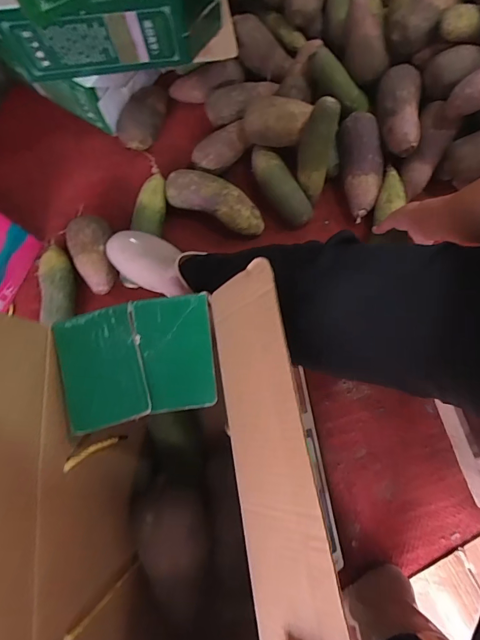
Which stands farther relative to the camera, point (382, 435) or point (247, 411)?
point (382, 435)

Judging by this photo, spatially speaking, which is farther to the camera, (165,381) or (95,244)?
(95,244)

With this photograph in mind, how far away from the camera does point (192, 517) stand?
43.8cm

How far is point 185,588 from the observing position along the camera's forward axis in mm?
425

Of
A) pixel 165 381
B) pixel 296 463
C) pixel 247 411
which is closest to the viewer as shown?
pixel 296 463

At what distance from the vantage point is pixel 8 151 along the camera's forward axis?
2.552 ft

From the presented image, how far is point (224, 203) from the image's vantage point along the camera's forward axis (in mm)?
672

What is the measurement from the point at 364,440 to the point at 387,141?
1.719 ft

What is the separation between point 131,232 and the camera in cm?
66.0

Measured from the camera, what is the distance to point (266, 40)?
68.8 centimetres

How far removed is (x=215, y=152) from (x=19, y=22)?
0.324 m

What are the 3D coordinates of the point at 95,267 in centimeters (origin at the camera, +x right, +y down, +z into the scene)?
(-24.7, -9.3, 66.8)

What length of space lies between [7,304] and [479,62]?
0.934 meters

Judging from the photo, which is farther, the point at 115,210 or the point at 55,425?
the point at 115,210

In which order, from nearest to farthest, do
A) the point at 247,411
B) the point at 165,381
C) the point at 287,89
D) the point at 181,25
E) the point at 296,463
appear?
the point at 296,463, the point at 247,411, the point at 165,381, the point at 181,25, the point at 287,89

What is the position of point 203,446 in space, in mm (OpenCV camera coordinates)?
(-46, 164, 510)

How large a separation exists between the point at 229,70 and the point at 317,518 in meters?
0.789

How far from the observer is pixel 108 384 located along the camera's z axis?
1.049ft

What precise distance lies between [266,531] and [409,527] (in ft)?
1.566

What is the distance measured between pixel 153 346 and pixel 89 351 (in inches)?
2.16

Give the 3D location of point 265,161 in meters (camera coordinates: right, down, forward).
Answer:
(0.048, -0.298, 0.685)

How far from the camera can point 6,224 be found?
0.637m

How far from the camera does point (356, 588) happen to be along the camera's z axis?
526 millimetres
